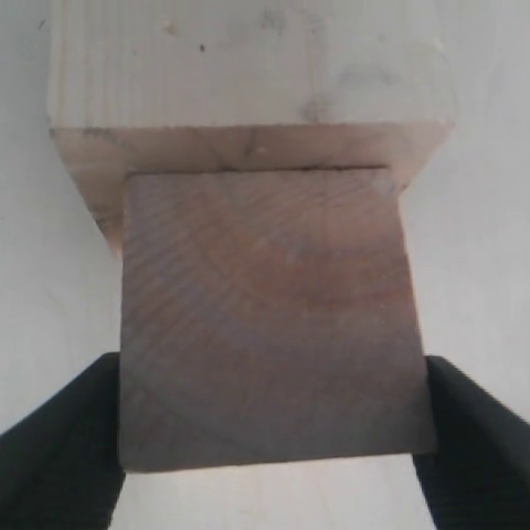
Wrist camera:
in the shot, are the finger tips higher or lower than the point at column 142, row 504 higher
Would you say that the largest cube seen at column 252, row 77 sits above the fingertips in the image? yes
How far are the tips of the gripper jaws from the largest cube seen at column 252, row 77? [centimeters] approx 6.6 centimeters
